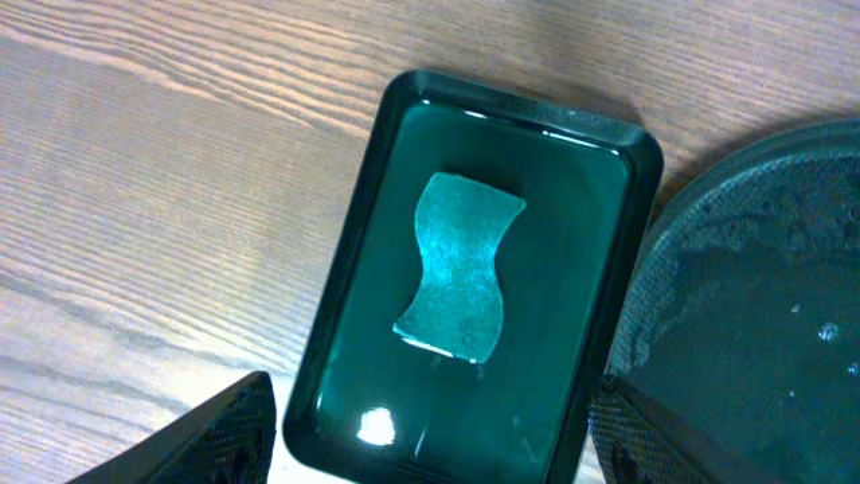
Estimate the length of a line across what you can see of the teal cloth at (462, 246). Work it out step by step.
Real span ≈ 11.5 cm
Edges: (442, 352), (475, 182)
Span in the image = √((475 - 442)² + (352 - 182)²) = 173 px
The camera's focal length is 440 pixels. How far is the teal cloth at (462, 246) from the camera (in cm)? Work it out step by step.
Distance = focal length · real span / span in the image = 440 · 11.5 / 173 = 29.2 cm
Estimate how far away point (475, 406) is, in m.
0.310
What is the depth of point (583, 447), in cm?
29.4
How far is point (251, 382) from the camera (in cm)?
8.8
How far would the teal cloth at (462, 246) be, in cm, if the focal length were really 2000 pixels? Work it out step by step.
Distance = focal length · real span / span in the image = 2000 · 11.5 / 173 = 132.9 cm
